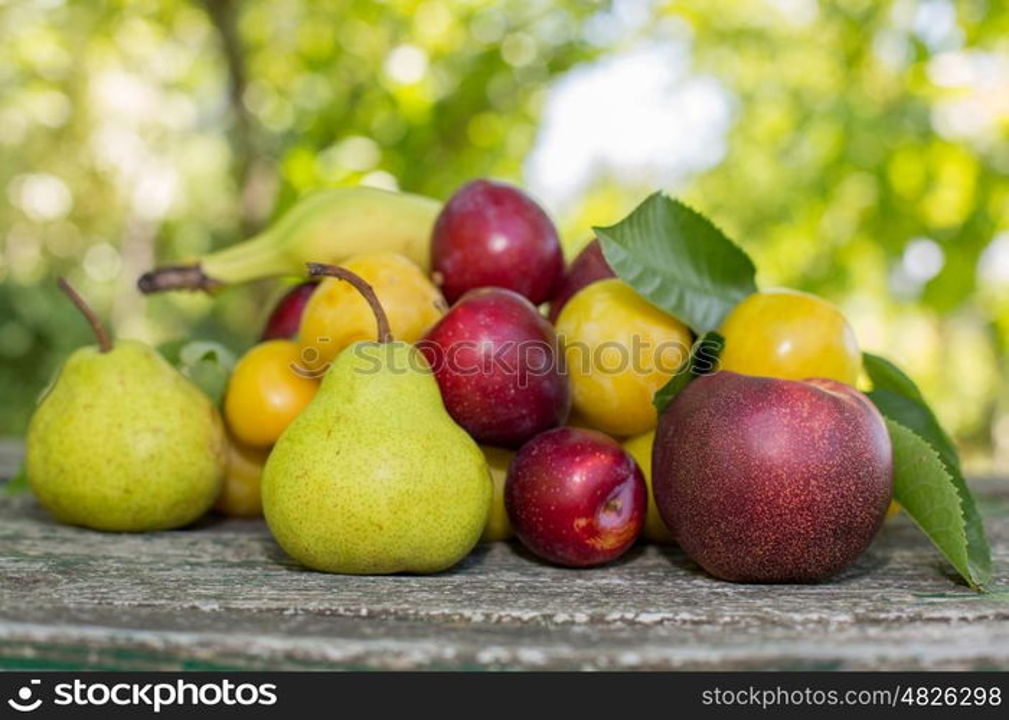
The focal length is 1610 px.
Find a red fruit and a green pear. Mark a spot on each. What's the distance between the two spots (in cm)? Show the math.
Red fruit: pixel (773, 477), depth ~ 45.4 cm
Green pear: pixel (375, 467), depth ~ 46.1 cm
Gap across the image ~ 11.3 cm
Depth gap = 46.1 - 45.4 = 0.7 cm
Straight-line distance = sqrt(gap across the image**2 + depth gap**2) = sqrt(11.3**2 + 0.7**2) = 11.3 cm
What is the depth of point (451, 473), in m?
0.467
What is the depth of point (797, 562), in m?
0.456
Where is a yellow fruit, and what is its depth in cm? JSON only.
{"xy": [619, 354], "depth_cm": 51.5}
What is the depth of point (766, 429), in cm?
45.6
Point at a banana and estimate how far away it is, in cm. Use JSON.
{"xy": [313, 239], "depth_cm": 60.3}
